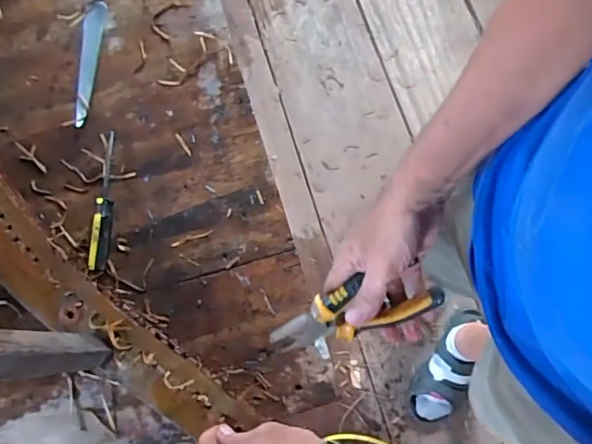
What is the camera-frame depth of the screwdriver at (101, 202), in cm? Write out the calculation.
Edge pixels: (112, 131), (96, 273)
Physical span across the line of sight ≈ 17.1 cm
Span in the image = √((112 - 96)² + (273 - 131)²) = 143 px
Focal length ≈ 510 px
Depth = focal length · physical span / span in the image = 510 · 17.1 / 143 = 61.0 cm
